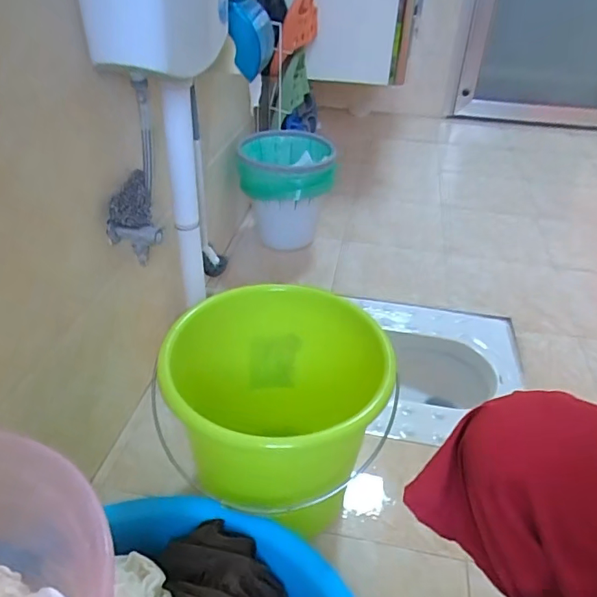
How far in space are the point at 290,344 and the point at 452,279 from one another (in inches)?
25.13

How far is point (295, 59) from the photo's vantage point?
1393mm

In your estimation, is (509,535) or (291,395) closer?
(509,535)

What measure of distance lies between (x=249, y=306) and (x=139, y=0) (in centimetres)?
46.4

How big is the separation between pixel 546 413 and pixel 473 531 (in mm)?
155

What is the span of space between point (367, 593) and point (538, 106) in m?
2.268

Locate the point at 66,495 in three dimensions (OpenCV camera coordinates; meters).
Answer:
(-0.168, 0.142, 0.366)

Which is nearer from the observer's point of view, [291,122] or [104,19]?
[104,19]

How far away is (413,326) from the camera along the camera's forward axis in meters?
1.217

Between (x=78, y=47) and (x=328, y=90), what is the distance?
3.992 feet

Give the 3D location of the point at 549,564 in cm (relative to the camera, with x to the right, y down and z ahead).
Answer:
(20.1, 21.2, 40.4)

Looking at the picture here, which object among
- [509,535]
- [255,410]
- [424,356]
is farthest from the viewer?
[424,356]

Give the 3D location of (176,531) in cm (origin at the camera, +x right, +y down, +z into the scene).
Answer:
(-15.1, 28.9, 62.7)

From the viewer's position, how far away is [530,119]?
228.3cm

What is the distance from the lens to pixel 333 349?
2.460ft

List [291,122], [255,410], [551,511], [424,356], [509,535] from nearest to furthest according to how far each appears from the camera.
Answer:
[551,511]
[509,535]
[255,410]
[424,356]
[291,122]

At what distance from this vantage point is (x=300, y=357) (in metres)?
0.894

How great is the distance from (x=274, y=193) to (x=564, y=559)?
101.1cm

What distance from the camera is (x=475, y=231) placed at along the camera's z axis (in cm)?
153.0

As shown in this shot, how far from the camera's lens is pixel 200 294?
111.6 cm

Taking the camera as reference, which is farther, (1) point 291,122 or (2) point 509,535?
(1) point 291,122

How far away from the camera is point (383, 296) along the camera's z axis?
1.264 meters

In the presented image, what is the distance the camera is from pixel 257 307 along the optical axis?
2.635 feet
